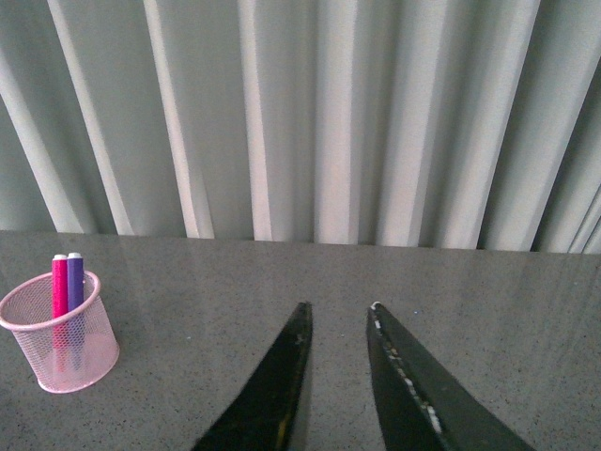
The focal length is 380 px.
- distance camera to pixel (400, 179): 59 centimeters
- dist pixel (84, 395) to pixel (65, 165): 41 centimeters
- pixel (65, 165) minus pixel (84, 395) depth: 24 centimeters
